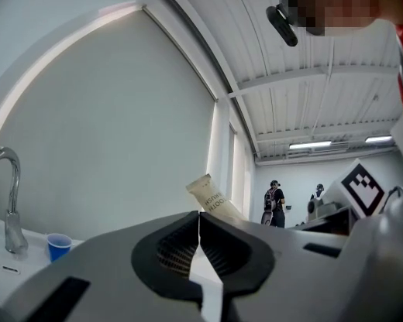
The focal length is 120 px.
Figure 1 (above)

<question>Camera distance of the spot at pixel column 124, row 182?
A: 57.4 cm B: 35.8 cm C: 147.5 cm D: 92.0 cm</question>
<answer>A</answer>
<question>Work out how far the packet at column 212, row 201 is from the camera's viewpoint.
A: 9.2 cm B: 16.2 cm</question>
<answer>B</answer>
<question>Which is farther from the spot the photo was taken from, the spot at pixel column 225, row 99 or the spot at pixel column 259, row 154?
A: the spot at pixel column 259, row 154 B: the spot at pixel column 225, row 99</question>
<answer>A</answer>
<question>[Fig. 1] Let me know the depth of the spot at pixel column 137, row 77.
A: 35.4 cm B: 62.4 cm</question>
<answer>B</answer>
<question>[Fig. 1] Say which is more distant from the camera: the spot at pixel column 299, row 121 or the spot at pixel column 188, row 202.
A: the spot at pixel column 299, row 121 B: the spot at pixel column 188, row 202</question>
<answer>A</answer>
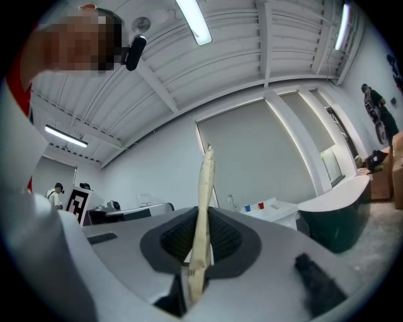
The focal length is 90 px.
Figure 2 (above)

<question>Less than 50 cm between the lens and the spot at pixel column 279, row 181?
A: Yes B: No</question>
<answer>B</answer>
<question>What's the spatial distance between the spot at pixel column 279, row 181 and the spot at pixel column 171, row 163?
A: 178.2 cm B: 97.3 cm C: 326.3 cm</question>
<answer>A</answer>
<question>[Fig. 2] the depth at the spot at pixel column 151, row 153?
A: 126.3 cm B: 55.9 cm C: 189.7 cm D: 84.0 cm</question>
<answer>C</answer>
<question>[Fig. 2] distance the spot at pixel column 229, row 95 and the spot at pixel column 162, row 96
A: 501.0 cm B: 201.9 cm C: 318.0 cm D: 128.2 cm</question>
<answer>D</answer>
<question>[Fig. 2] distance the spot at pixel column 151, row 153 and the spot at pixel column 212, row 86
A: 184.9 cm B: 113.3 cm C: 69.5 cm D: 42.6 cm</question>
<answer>A</answer>
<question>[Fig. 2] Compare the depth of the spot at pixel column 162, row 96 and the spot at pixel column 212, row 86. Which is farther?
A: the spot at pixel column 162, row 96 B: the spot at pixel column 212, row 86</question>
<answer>B</answer>
